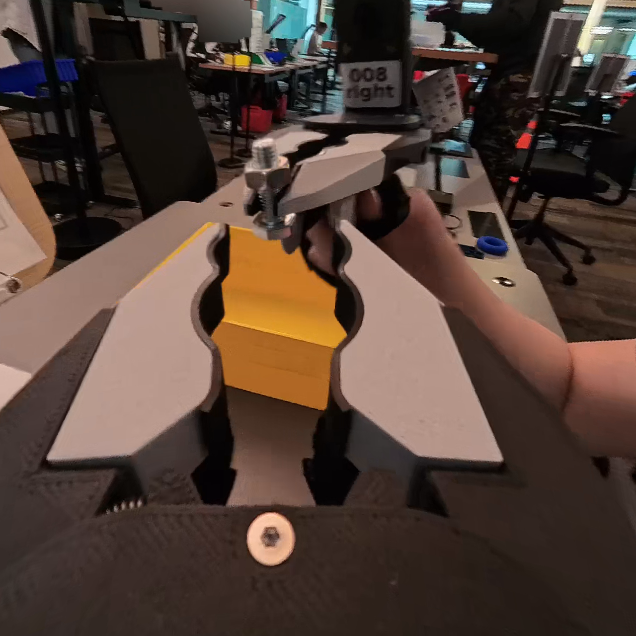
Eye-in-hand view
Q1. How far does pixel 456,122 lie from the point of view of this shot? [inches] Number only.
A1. 110.5

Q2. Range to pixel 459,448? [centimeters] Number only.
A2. 7.0

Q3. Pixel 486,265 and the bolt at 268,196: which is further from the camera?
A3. pixel 486,265

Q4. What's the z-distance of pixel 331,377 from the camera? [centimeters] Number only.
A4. 7.9

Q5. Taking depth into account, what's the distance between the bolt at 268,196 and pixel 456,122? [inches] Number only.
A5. 124.9

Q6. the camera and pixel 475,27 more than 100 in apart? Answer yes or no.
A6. No.

